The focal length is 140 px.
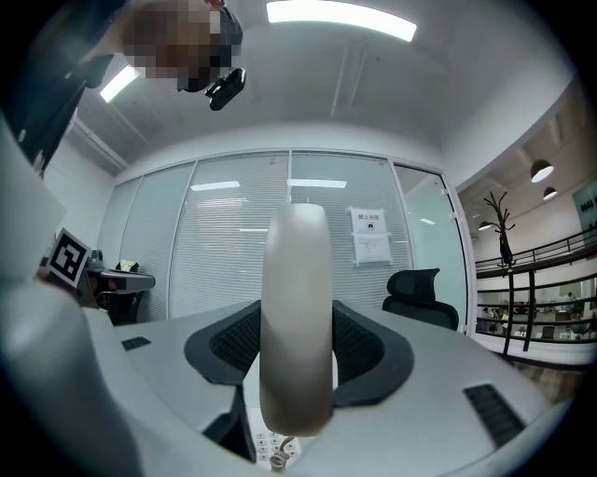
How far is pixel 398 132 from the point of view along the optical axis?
1416mm

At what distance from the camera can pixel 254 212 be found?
1151 mm

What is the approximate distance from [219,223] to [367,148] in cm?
168.2

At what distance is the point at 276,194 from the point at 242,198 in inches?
11.98

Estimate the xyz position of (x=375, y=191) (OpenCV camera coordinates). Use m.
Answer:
(0.716, -0.407, 1.190)

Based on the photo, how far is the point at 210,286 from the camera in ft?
3.256

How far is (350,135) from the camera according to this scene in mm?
1375

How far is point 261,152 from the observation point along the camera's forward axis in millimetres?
1305

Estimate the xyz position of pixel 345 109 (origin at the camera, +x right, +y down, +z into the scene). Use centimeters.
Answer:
(64.6, -172.7, 150.4)

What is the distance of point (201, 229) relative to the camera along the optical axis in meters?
1.118

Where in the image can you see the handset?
(297,318)

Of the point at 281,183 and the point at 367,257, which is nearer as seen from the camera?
the point at 367,257

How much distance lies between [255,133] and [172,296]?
1.904m

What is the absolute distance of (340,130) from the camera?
1.395 m

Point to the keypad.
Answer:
(270, 449)

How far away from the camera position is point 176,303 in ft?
3.107

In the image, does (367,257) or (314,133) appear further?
(314,133)

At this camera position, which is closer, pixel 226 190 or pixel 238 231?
pixel 238 231

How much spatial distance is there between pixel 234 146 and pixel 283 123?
0.642 metres
